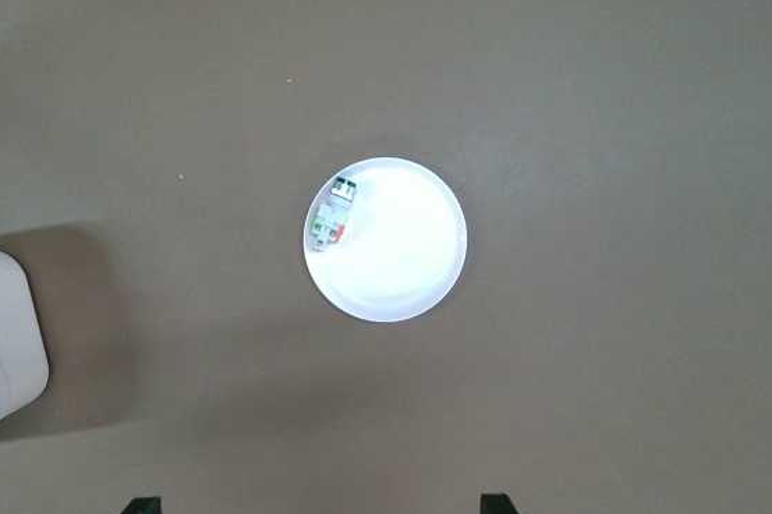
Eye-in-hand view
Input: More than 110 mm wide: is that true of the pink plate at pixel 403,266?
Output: Yes
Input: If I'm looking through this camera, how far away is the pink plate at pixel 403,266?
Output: Roughly 24.5 in from the viewpoint.
